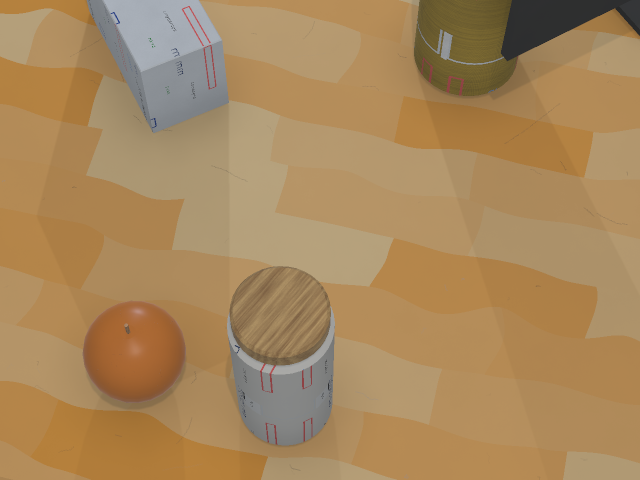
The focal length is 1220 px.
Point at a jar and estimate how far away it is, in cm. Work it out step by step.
Location: (282, 354)
Edge pixels: (231, 356), (333, 356)
Apparent span = 333 − 231 = 102 px
True span ≈ 5.9 cm
Depth = focal length × true span ÷ apparent span = 1220 × 5.9 ÷ 102 = 70.6 cm
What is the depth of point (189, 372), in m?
0.82
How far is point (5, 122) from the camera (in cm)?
92.3
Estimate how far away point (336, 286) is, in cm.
85.7
